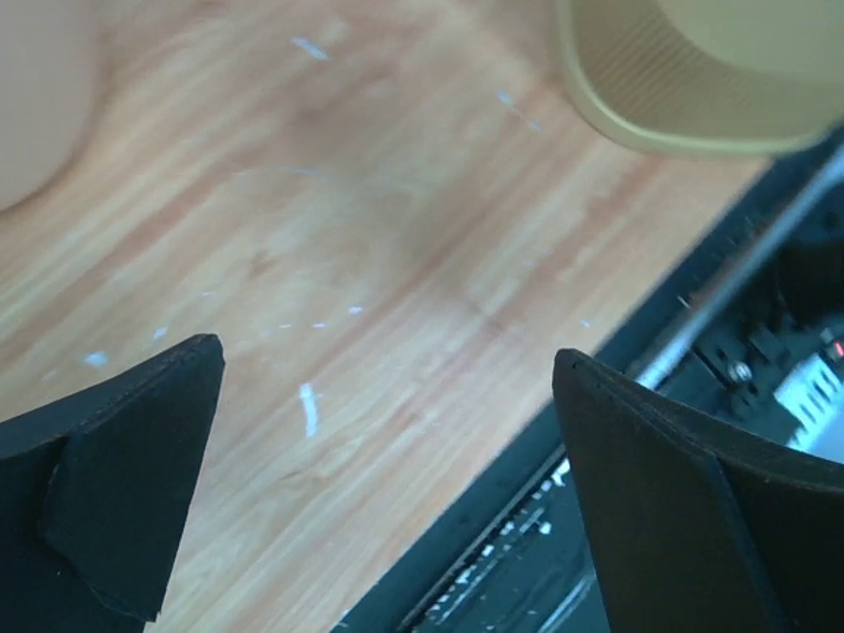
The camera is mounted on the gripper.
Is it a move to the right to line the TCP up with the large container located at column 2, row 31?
no
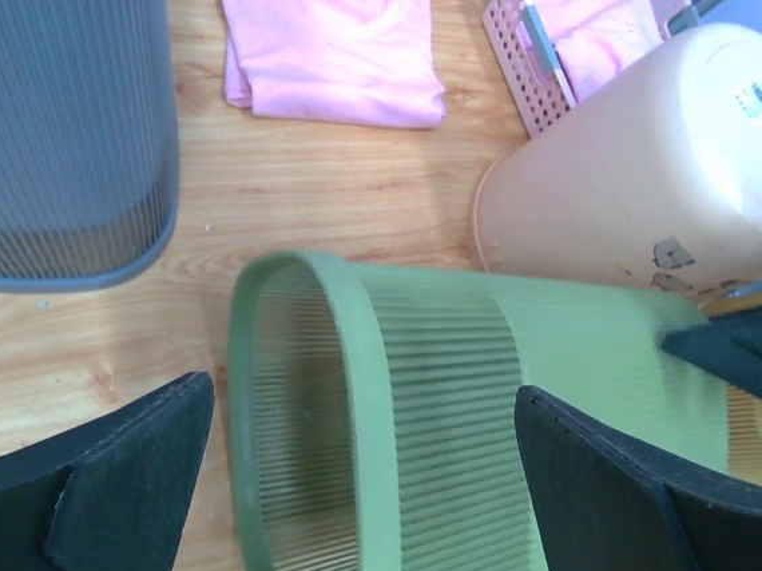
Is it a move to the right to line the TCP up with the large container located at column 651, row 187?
yes
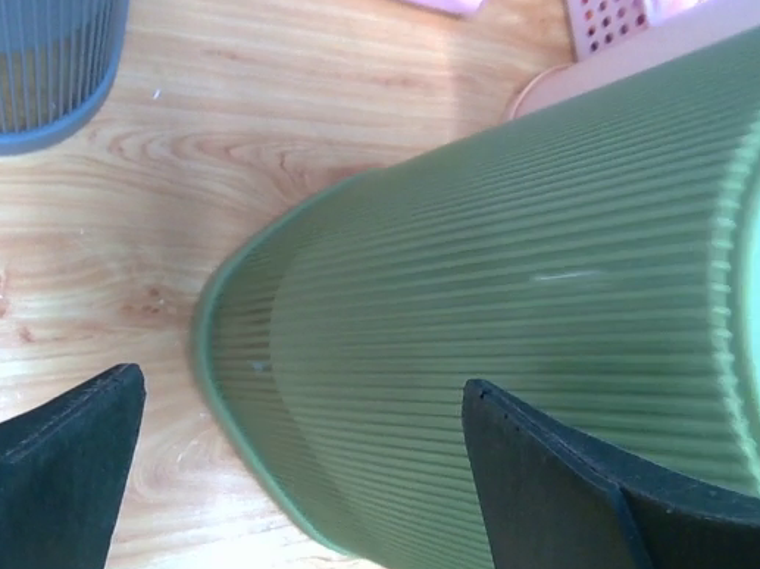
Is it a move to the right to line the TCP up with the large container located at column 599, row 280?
yes
